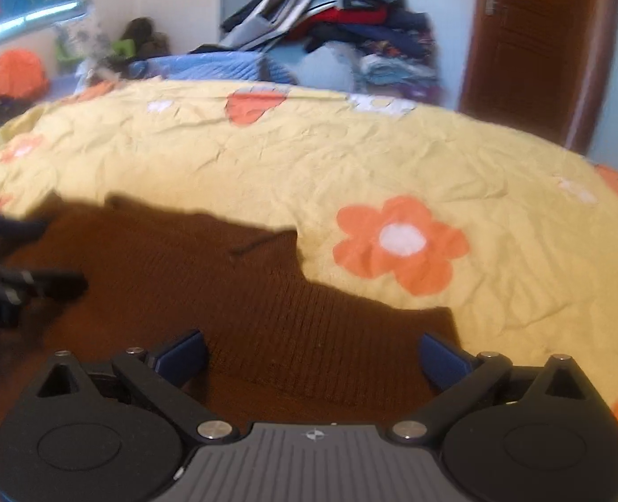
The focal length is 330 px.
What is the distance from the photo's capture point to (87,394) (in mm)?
59

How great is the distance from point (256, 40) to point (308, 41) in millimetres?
271

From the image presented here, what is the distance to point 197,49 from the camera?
163.3cm

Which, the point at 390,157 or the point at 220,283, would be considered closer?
the point at 220,283

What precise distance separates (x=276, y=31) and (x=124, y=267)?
159.6 cm

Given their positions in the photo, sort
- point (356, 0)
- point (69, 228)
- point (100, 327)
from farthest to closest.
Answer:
point (356, 0), point (69, 228), point (100, 327)

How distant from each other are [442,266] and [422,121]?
0.898ft

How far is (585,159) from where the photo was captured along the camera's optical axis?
0.371 metres

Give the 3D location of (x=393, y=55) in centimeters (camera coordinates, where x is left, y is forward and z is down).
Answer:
(-44.2, 149.7, -103.3)

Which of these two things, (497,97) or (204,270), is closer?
(204,270)

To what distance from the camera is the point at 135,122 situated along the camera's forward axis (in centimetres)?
38.9

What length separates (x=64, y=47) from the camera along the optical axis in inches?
56.29

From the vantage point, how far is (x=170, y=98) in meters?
0.471

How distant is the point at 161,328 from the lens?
142 millimetres

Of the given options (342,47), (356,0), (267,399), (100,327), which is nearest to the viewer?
(267,399)

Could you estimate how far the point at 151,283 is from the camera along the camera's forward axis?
170 mm

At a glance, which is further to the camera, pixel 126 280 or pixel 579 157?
pixel 579 157

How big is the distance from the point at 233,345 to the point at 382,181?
192 millimetres

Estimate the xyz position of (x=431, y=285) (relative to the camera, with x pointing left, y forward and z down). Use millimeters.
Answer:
(-72, 187, 20)

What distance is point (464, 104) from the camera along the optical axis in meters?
1.789

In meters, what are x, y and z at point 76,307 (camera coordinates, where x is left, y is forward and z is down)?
(0.135, 0.156, 0.032)

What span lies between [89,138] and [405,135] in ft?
1.339

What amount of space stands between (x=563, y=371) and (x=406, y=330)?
0.244ft
